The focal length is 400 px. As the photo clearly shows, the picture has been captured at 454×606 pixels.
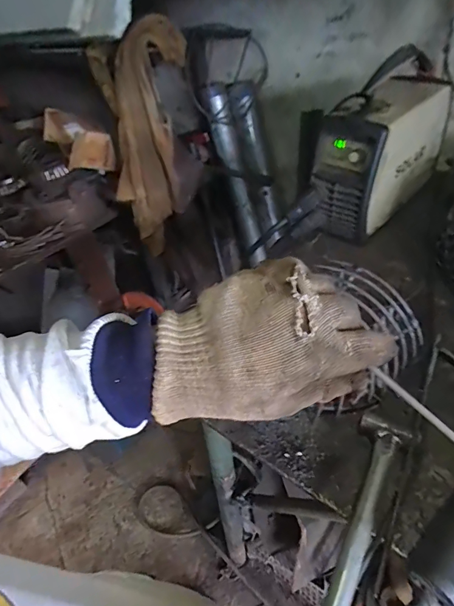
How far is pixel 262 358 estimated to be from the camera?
228mm

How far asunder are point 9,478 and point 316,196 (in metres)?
1.310

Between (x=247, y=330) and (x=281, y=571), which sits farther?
(x=281, y=571)

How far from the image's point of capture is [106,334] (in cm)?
26.5

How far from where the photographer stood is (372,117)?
0.723 m

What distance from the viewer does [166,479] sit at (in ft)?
4.613

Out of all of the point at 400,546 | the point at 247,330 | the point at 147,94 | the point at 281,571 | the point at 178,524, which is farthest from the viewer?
the point at 178,524

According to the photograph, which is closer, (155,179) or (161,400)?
(161,400)

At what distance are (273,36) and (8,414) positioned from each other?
1.176 m

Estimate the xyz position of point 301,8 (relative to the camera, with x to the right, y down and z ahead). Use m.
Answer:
(0.186, -0.735, 1.018)

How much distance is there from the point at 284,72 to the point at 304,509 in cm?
113.7

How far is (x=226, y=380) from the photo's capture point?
231mm

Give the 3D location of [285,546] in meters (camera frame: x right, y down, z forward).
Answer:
(0.153, 0.631, 1.020)

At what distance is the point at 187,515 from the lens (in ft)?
4.256

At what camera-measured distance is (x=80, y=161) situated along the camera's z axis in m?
1.158

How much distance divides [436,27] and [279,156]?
0.561 meters

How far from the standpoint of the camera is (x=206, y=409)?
9.61 inches

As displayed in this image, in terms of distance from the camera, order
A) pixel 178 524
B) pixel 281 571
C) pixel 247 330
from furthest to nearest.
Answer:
pixel 178 524 → pixel 281 571 → pixel 247 330

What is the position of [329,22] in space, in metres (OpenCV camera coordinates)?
(0.264, -0.722, 1.048)

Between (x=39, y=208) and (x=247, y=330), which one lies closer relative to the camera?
(x=247, y=330)

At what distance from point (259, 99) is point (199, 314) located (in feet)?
3.869

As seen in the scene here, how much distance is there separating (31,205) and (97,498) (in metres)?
0.988

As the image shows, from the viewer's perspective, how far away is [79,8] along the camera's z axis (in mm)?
916
